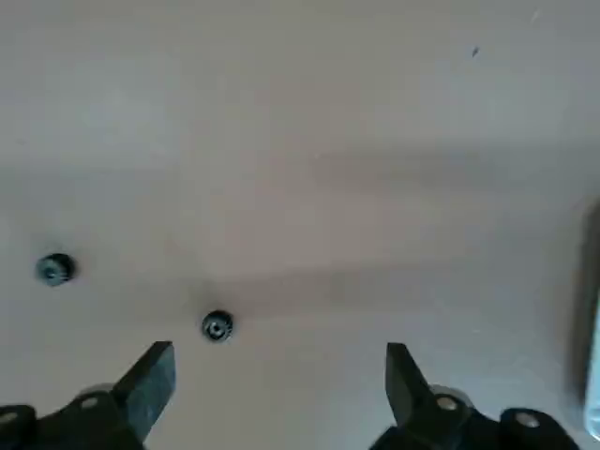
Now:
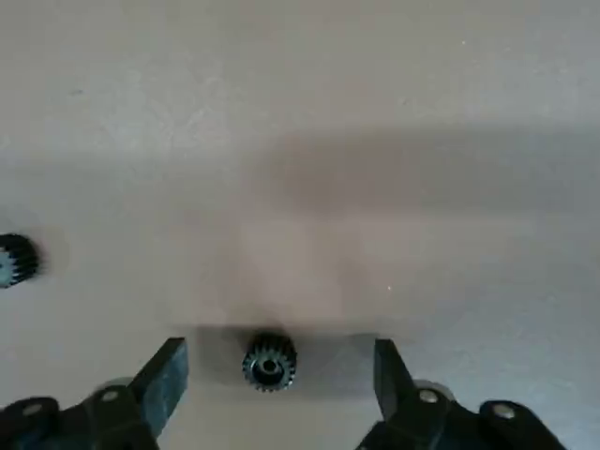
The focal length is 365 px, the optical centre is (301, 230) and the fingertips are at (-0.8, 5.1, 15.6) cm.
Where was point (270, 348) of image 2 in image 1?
[217, 317]
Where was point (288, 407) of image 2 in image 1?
[230, 351]
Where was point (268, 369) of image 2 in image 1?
[215, 331]
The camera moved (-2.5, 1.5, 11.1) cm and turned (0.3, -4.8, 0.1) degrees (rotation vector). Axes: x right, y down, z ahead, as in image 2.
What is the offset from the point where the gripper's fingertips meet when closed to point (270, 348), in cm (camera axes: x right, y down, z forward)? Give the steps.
Same point in image 1: (217, 317)
Lens distortion: small
Without the rotation = (217, 317) rotated by (-0.3, 4.8, -0.1) degrees = (249, 318)
Disparity in y = 318 - 348 = -30 px
Pixels from centre = 318 - 230 = 88 px
Depth = (focal length * move down - pixels from centre * move ahead) / disparity = (365 * 1.5 - 88 * 11.1) / (-30) = (547.5 - 976.8) / (-30) = -429.3 / (-30) = 14.3 cm
Right of the camera = (x - centre x) * depth / focal length = (270 - 301) * 14.3 / 365 = -1.2 cm
Down from the camera = (y - centre y) * depth / focal length = (348 - 230) * 14.3 / 365 = 4.6 cm
Offset = (right, down, depth) - fingertips = (-1.2, 4.6, 14.3) - (-0.8, 5.1, 15.6) = (-0.4, -0.5, -1.3) cm
Between the fingers? yes
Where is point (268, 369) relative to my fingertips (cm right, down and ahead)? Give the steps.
Same point in image 1: (215, 331)
Lens distortion: small
Without the rotation = (215, 331) rotated by (-0.3, 4.8, -0.1) degrees = (247, 332)
Disparity in y = 332 - 369 = -37 px
Pixels from centre = 332 - 230 = 102 px
Depth = (focal length * move down - pixels from centre * move ahead) / disparity = (365 * 1.5 - 102 * 11.1) / (-37) = (547.5 - 1132.2) / (-37) = -584.7 / (-37) = 15.8 cm
Right of the camera = (x - centre x) * depth / focal length = (268 - 301) * 15.8 / 365 = -1.4 cm
Down from the camera = (y - centre y) * depth / focal length = (369 - 230) * 15.8 / 365 = 6.0 cm
Offset = (right, down, depth) - fingertips = (-1.4, 6.0, 15.8) - (-0.8, 5.1, 15.6) = (-0.6, 0.9, 0.2) cm
Between the fingers? yes
